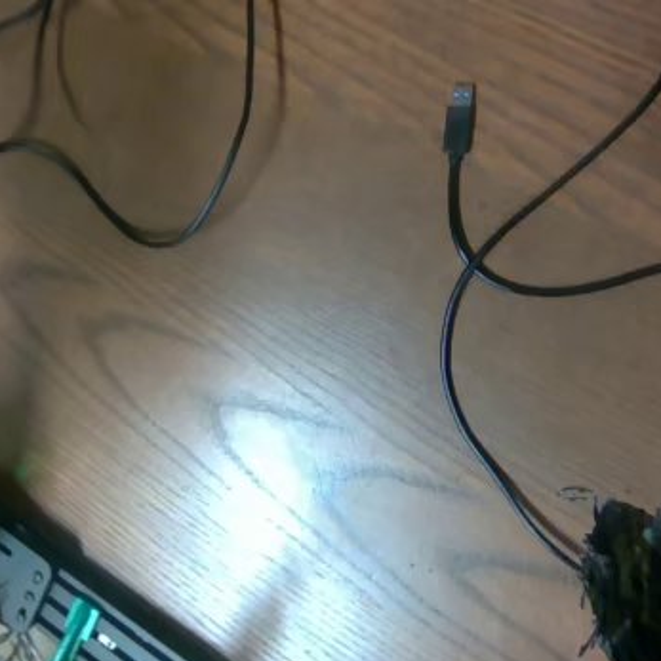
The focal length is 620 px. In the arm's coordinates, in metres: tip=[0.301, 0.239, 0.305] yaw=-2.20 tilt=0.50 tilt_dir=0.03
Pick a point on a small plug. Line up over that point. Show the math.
Small plug: at (463, 107)
Spot straight below the gripper: (424, 379)
Gap right in the image ~ 0.021 m
Gap up in the image ~ 0.165 m
Image right, in the arm's axes = (cos(yaw), sin(yaw)) = (cos(-2.20), sin(-2.20)) = (-0.589, -0.808)
Image up, in the arm's axes = (-sin(yaw), cos(yaw)) = (0.808, -0.589)
Move = gap right * image right + gap up * image up = 0.021 * (-0.589, -0.808) + 0.165 * (0.808, -0.589) = (0.121, -0.114) m
New position = tip + move = (0.301, 0.239) + (0.121, -0.114) = (0.422, 0.125) m
Distance to move = sqrt(0.121**2 + (-0.114)**2) = 0.166 m
Already lined up (within 0.02 m)? 0.166 >= 0.02, so no
